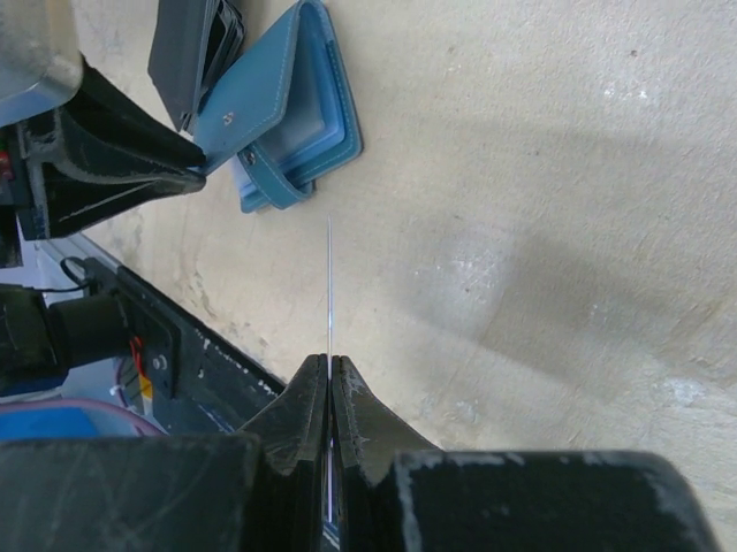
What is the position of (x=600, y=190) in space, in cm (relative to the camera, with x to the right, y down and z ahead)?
(7.9, -2.9, 17.7)

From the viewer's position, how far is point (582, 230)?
18.3 centimetres

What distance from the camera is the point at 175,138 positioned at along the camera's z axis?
236mm

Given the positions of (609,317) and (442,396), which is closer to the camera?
(609,317)

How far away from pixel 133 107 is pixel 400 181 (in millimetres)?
122

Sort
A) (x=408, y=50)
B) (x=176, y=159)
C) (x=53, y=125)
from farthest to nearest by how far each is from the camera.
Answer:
(x=176, y=159), (x=408, y=50), (x=53, y=125)

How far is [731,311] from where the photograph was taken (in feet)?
0.52

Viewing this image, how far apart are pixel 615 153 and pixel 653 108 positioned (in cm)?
1.7

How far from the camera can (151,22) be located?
35.7 centimetres

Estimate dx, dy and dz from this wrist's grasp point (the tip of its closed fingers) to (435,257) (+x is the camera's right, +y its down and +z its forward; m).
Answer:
(0.041, -0.037, 0.080)

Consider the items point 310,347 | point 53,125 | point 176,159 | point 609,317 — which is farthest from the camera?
point 310,347

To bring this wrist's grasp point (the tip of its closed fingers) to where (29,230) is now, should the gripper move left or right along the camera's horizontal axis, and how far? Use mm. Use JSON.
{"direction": "left", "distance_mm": 123}

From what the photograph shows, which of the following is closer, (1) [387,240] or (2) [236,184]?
(1) [387,240]

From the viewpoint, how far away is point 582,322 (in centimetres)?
18.9

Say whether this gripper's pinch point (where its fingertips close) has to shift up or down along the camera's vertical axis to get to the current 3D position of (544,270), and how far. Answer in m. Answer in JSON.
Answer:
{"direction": "up", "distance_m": 0.030}

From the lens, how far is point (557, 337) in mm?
196

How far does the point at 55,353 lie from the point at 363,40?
0.36 meters

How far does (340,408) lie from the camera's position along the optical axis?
0.10m

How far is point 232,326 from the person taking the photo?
1.175 feet

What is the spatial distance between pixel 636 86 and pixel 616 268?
0.195 feet

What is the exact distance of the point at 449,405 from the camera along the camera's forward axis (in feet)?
0.78

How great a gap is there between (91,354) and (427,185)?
36.5cm

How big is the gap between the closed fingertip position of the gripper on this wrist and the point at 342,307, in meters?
0.13

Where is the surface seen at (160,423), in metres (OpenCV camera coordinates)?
(-0.200, 0.142, 0.466)

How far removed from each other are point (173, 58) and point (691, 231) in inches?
11.02

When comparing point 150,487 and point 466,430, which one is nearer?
point 150,487

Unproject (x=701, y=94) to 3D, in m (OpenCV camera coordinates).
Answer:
(0.098, -0.054, 0.153)
